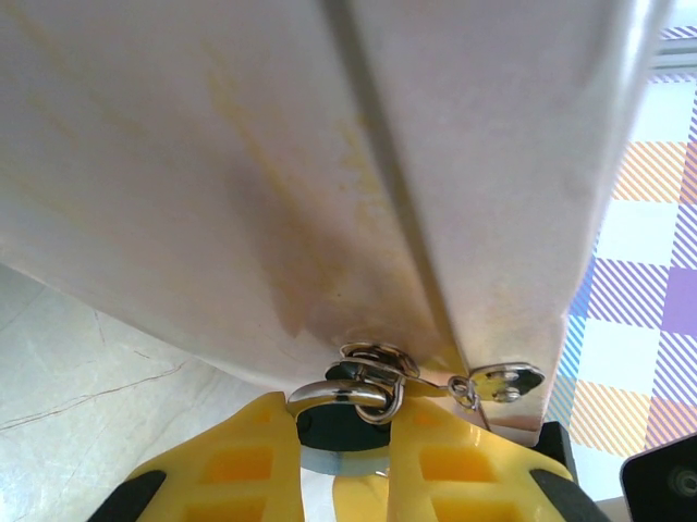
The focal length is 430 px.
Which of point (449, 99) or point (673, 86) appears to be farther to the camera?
point (673, 86)

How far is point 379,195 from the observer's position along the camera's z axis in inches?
2.14

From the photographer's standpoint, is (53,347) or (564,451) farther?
(564,451)

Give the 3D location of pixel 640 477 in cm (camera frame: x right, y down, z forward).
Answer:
(9.6, 6.9, 13.6)

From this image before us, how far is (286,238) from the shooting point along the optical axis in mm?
67

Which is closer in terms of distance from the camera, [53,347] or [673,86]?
[53,347]

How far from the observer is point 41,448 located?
0.12m

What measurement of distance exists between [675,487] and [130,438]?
6.72 inches

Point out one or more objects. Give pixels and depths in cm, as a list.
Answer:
- metal shackle [346,393]: 7.5 cm

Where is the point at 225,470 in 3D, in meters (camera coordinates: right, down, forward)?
(-0.019, 0.034, 0.070)

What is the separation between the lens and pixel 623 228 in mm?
605

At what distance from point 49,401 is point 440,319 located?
10.9cm

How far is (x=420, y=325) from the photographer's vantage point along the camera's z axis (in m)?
0.07

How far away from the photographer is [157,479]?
6.0 centimetres

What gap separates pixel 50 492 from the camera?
0.12m

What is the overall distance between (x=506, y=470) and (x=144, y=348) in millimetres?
118

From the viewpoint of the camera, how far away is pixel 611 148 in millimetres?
43

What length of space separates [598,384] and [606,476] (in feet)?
0.40
